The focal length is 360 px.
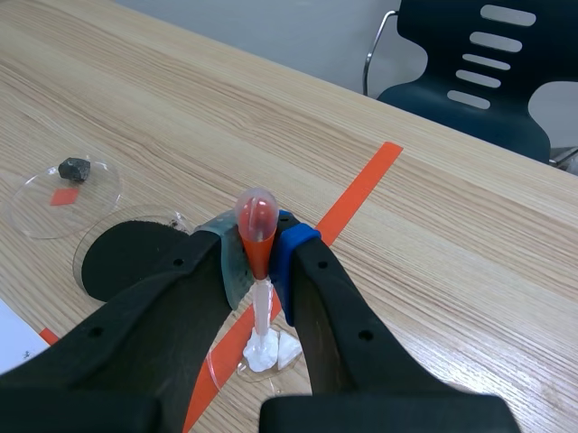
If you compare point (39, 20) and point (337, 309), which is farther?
point (39, 20)

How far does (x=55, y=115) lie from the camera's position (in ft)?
1.253

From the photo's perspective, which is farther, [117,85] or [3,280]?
[117,85]

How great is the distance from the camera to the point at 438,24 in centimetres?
77.9

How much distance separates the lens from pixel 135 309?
69mm

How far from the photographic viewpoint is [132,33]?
50.4 centimetres

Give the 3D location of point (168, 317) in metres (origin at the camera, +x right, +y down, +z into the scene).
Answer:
(-0.027, 0.022, 0.077)

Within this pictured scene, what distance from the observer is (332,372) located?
6.7 centimetres

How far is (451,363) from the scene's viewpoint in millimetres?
230

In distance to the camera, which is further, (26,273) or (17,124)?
(17,124)

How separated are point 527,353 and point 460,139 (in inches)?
8.76

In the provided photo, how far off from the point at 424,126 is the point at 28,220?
389mm

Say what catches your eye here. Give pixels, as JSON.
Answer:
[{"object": "clear plastic dropper", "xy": [257, 217]}]

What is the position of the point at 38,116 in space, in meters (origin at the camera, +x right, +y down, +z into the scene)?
(-0.280, -0.107, 0.380)

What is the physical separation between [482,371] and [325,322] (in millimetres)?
210

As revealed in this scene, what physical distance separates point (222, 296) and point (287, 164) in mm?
249

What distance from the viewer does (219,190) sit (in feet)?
1.047

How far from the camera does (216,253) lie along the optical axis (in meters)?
0.097
